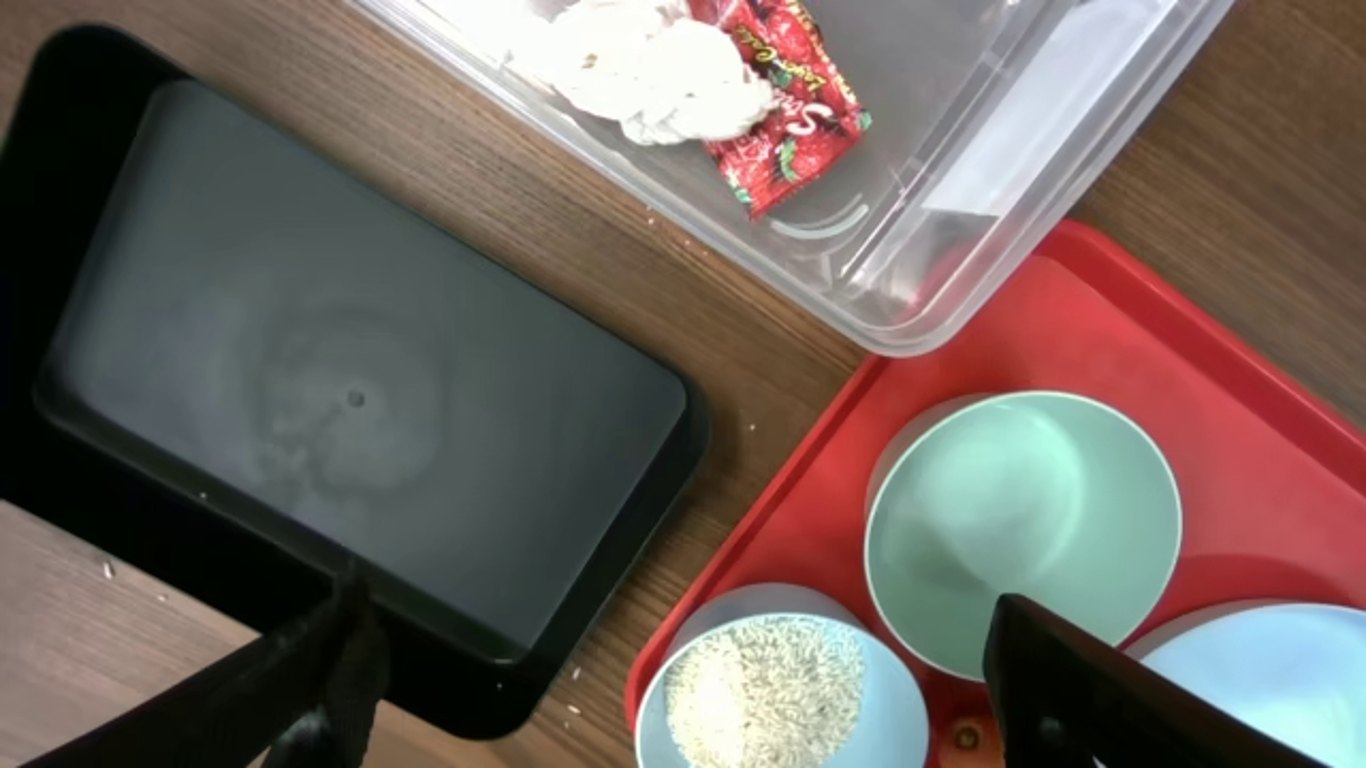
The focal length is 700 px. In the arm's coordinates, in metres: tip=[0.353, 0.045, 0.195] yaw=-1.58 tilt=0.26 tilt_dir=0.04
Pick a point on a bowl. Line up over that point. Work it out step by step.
Bowl: at (1021, 493)
Spot straight below the gripper: (688, 371)
Offset right in the picture ≈ 0.148 m
Offset up in the picture ≈ -0.053 m
Picture right, in the arm's axes = (cos(yaw), sin(yaw)) = (cos(-1.58), sin(-1.58)) = (-0.009, -1.000)
Picture up, in the arm's axes = (-sin(yaw), cos(yaw)) = (1.000, -0.009)
Move = offset right × picture right + offset up × picture up = 0.148 × (-0.009, -1.000) + (-0.053) × (1.000, -0.009) = (-0.054, -0.148) m
New position = tip + move = (0.353, 0.045) + (-0.054, -0.148) = (0.299, -0.103) m
Length of the move = √((-0.054)² + (-0.148)²) = 0.158 m
Lined up to begin with (within 0.02 m)? 0.158 ≥ 0.02, so no
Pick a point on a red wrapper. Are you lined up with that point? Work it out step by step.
Red wrapper: at (771, 161)
Spot straight below the gripper: (688, 371)
Offset right in the picture ≈ 0.030 m
Offset up in the picture ≈ 0.084 m
Picture right, in the arm's axes = (cos(yaw), sin(yaw)) = (cos(-1.58), sin(-1.58)) = (-0.009, -1.000)
Picture up, in the arm's axes = (-sin(yaw), cos(yaw)) = (1.000, -0.009)
Move = offset right × picture right + offset up × picture up = 0.030 × (-0.009, -1.000) + 0.084 × (1.000, -0.009) = (0.084, -0.031) m
New position = tip + move = (0.353, 0.045) + (0.084, -0.031) = (0.437, 0.014) m
Length of the move = √(0.084² + (-0.031)²) = 0.090 m
Lined up (within 0.02 m)? 0.090 ≥ 0.02, so no
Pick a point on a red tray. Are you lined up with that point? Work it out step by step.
Red tray: at (1089, 329)
Spot straight below the gripper: (688, 371)
Offset right in the picture ≈ 0.170 m
Offset up in the picture ≈ 0.021 m
Picture right, in the arm's axes = (cos(yaw), sin(yaw)) = (cos(-1.58), sin(-1.58)) = (-0.009, -1.000)
Picture up, in the arm's axes = (-sin(yaw), cos(yaw)) = (1.000, -0.009)
Move = offset right × picture right + offset up × picture up = 0.170 × (-0.009, -1.000) + 0.021 × (1.000, -0.009) = (0.019, -0.170) m
New position = tip + move = (0.353, 0.045) + (0.019, -0.170) = (0.372, -0.125) m
Length of the move = √(0.019² + (-0.170)²) = 0.171 m
Lined up (within 0.02 m)? 0.171 ≥ 0.02, so no
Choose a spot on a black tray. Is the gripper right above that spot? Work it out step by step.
Black tray: at (534, 493)
Spot straight below the gripper: (688, 371)
Offset right in the picture ≈ -0.067 m
Offset up in the picture ≈ -0.057 m
Picture right, in the arm's axes = (cos(yaw), sin(yaw)) = (cos(-1.58), sin(-1.58)) = (-0.009, -1.000)
Picture up, in the arm's axes = (-sin(yaw), cos(yaw)) = (1.000, -0.009)
Move = offset right × picture right + offset up × picture up = -0.067 × (-0.009, -1.000) + (-0.057) × (1.000, -0.009) = (-0.056, 0.068) m
New position = tip + move = (0.353, 0.045) + (-0.056, 0.068) = (0.297, 0.113) m
Length of the move = √((-0.056)² + 0.068²) = 0.088 m
Lined up (within 0.02 m)? 0.088 ≥ 0.02, so no
